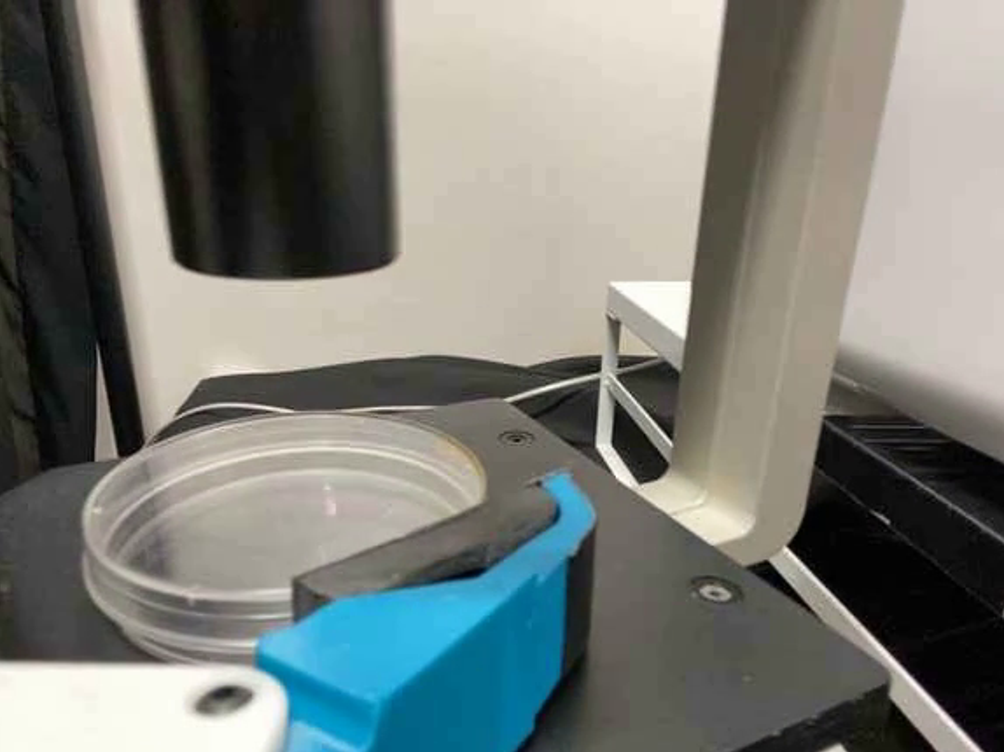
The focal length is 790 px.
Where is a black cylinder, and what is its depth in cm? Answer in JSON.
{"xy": [271, 158], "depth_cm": 12.7}
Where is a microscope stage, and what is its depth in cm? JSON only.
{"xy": [683, 672], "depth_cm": 15.2}
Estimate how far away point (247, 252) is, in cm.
13.3
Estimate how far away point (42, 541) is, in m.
0.19
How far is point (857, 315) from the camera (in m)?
0.32
